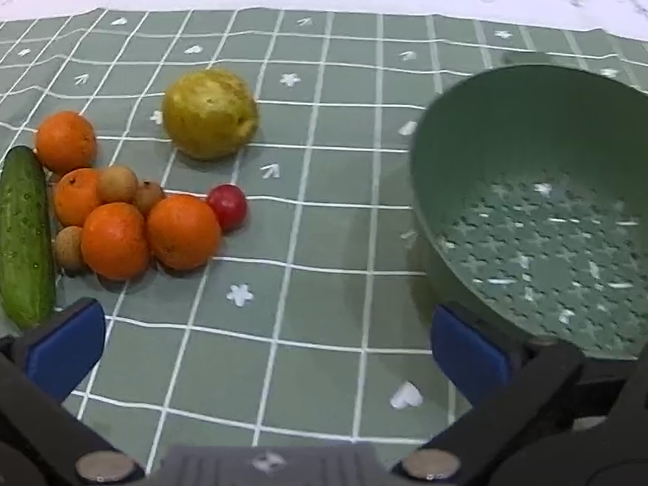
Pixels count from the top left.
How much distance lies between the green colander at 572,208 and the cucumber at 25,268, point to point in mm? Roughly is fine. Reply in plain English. They're about 341 millimeters apart.
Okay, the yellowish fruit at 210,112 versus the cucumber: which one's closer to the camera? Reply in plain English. The closer one is the cucumber.
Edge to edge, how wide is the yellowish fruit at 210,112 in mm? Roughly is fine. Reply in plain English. I'd say 61 millimeters.
